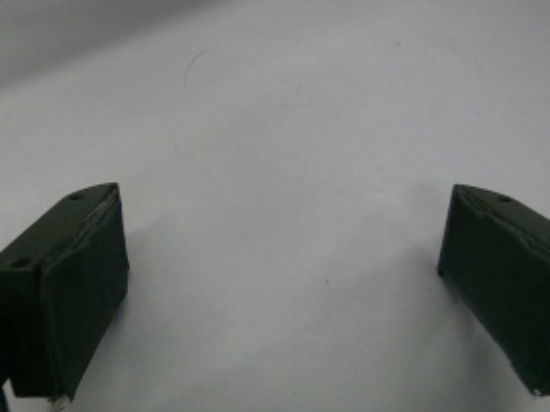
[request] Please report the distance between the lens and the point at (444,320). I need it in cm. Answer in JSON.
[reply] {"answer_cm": 10.2}
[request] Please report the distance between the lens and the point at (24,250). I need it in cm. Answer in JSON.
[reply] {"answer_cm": 6.2}
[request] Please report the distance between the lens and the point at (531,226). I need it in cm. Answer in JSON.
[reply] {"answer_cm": 7.3}
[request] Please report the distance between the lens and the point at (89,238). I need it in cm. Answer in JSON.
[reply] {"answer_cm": 7.2}
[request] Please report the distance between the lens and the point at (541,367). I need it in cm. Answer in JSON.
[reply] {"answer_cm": 6.7}
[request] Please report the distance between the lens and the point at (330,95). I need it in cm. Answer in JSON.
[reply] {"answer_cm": 13.1}
